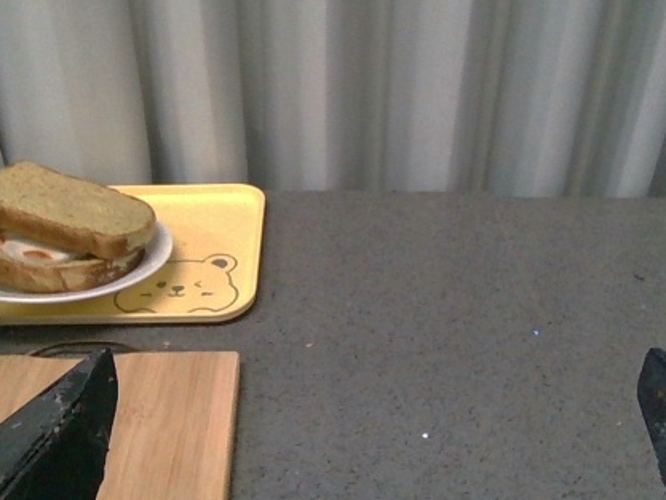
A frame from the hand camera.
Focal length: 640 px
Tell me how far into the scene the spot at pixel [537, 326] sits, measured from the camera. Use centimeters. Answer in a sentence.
In this image, the depth of the spot at pixel [537, 326] is roughly 53.0 cm.

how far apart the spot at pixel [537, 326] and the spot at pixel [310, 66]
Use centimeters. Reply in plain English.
Straight-line distance, the spot at pixel [537, 326] to the spot at pixel [310, 66]: 35.2 cm.

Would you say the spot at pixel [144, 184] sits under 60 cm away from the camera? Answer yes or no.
No

